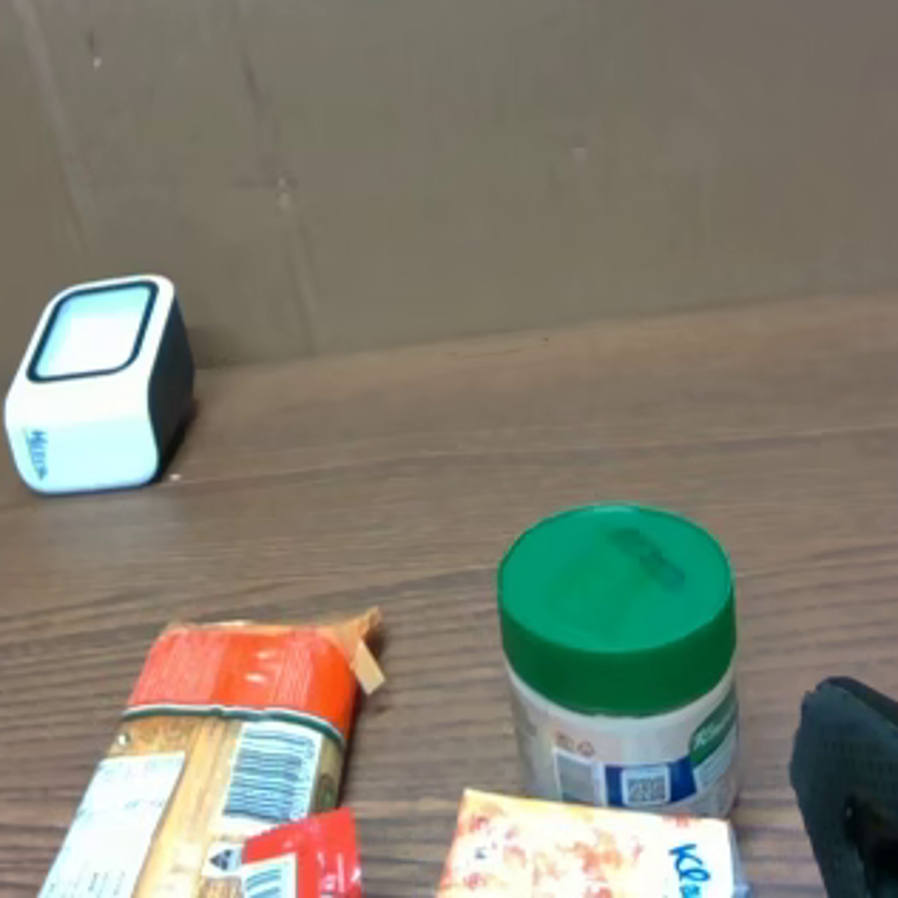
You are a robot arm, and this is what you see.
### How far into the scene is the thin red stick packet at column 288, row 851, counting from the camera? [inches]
The depth is 10.1 in.

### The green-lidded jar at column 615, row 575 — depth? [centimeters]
Roughly 26.1 cm from the viewpoint.

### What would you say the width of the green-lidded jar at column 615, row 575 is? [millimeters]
Somewhere near 59 mm.

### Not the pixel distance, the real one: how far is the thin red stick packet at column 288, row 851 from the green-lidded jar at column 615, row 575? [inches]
Around 4.7 in, point to point.

